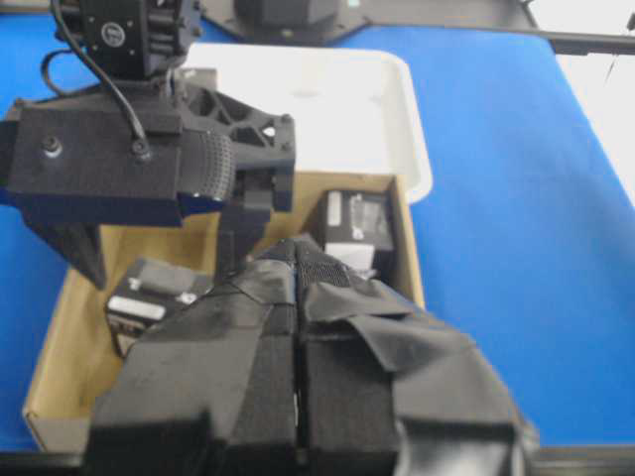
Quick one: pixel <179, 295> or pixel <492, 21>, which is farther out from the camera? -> pixel <492, 21>
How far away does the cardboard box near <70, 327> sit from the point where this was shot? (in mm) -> 366 mm
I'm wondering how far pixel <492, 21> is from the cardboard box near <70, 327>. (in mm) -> 641 mm
